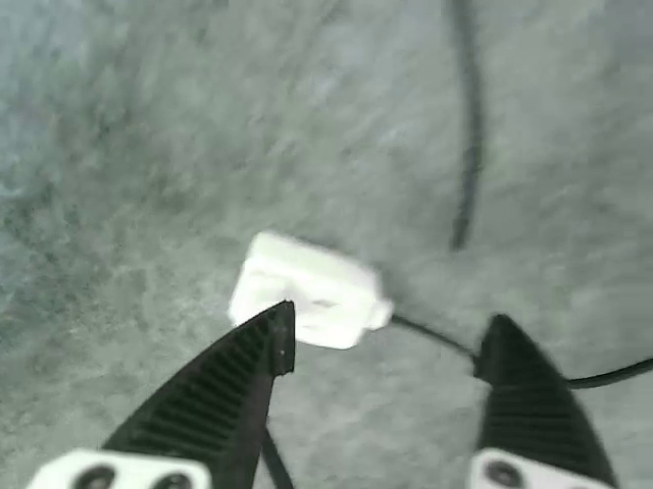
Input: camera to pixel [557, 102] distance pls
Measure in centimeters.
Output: The depth is 15.0 centimeters.
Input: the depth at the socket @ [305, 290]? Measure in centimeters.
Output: I'd estimate 16.1 centimeters.
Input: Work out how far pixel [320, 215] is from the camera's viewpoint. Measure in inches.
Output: The camera is 6.6 inches from pixel [320, 215].
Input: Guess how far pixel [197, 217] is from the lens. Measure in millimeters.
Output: Looks like 168 millimeters.
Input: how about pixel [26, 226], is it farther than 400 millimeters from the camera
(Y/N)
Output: N
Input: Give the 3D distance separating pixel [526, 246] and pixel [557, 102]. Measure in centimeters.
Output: I'd say 5.2 centimeters.
